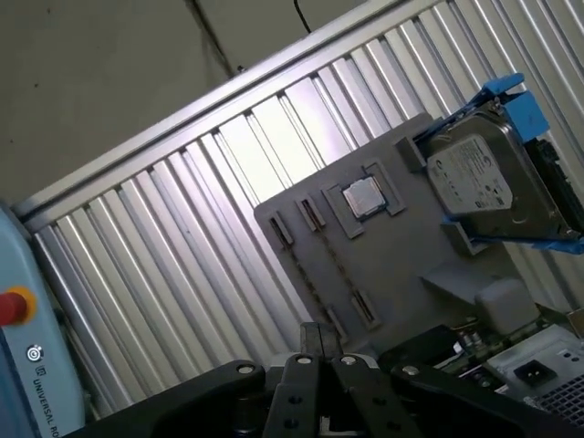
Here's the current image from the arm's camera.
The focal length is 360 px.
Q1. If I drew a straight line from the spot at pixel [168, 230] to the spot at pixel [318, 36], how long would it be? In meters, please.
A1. About 0.254 meters

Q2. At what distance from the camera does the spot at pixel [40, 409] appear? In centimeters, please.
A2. About 34.5 centimeters

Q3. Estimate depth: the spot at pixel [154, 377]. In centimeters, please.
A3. About 37.8 centimeters

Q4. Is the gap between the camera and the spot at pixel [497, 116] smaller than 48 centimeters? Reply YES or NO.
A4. YES

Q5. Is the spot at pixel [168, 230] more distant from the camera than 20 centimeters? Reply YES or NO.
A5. YES

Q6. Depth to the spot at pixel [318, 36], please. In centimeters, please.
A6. About 36.9 centimeters

